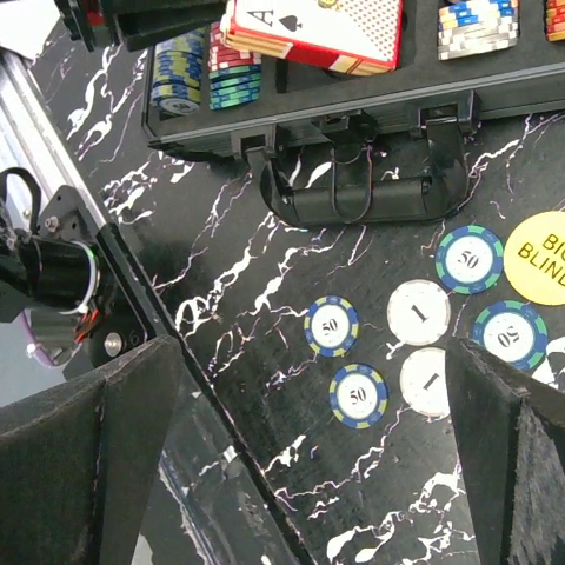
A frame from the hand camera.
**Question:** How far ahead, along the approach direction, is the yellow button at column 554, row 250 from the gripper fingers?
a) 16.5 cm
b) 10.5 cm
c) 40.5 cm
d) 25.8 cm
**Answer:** b

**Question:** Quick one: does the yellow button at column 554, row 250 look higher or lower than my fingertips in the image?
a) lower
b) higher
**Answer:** b

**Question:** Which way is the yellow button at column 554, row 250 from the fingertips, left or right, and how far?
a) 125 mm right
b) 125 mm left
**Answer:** a

